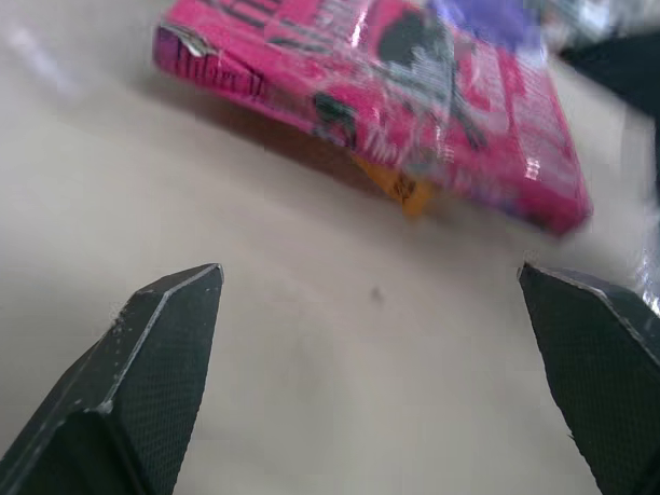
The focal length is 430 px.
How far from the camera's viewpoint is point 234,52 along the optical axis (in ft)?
0.601

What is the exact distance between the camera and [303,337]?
0.571 feet

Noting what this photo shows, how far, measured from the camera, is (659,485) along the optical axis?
0.199 ft

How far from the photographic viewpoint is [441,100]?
227 mm

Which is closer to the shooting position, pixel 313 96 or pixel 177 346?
pixel 177 346

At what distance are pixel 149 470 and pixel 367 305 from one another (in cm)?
14.7

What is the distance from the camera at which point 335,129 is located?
0.640ft

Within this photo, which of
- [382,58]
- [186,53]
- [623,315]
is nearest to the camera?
[623,315]

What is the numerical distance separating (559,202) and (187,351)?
0.207 metres

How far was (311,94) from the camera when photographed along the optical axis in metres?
0.187

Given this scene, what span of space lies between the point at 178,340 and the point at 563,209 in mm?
211

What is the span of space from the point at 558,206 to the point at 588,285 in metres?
0.163

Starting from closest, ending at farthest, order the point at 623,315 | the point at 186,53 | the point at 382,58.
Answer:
the point at 623,315 → the point at 186,53 → the point at 382,58

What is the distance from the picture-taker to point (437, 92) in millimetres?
230

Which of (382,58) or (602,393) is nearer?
(602,393)

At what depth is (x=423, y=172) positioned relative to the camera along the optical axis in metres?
0.209

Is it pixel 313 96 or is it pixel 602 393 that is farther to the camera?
pixel 313 96

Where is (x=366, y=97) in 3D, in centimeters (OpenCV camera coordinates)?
(1.7, -7.1, 20.2)

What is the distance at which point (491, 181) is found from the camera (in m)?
0.212

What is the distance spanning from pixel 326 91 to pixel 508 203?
10.9 centimetres

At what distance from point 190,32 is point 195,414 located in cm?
16.1

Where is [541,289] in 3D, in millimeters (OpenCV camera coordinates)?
(46, 9, 91)

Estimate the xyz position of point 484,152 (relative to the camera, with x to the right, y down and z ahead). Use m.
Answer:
(0.079, -0.049, 0.216)
